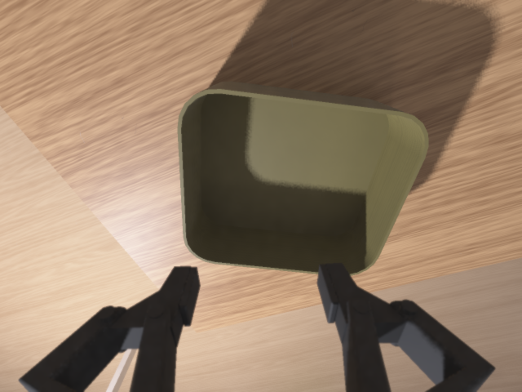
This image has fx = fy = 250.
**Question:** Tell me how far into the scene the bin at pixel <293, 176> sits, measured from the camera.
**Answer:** 278 mm

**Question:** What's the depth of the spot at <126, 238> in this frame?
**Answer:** 331 mm

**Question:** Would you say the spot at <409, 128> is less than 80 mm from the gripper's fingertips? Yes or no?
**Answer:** no

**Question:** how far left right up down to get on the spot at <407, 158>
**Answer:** right by 132 mm / up by 1 mm

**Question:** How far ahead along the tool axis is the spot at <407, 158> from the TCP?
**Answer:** 130 mm

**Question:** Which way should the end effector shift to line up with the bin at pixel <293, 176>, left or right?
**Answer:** right

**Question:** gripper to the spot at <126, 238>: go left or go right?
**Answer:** left

